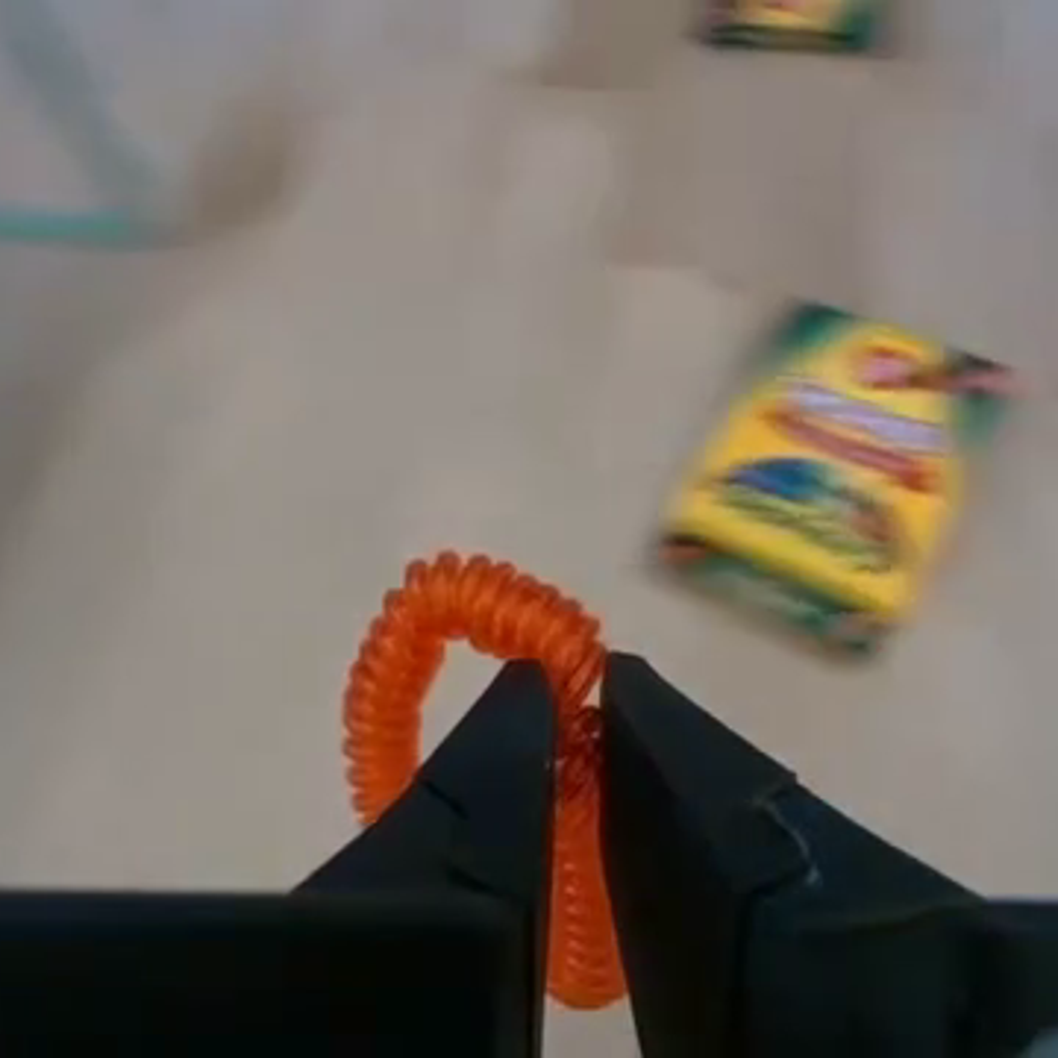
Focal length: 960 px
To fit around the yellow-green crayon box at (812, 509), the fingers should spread 0.074 m.
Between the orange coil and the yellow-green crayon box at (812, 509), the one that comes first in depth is the orange coil.
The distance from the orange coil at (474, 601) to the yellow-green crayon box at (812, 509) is 0.202 m.
